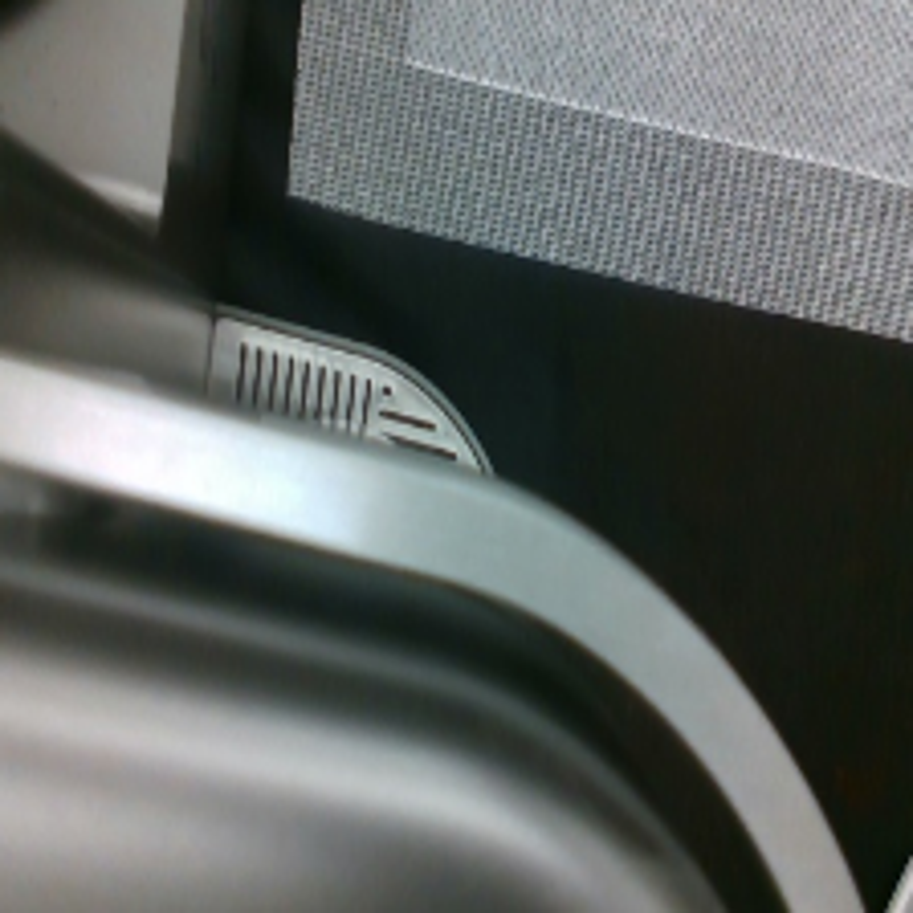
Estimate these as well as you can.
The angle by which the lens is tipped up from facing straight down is 7 deg.
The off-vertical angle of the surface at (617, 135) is 89 deg.
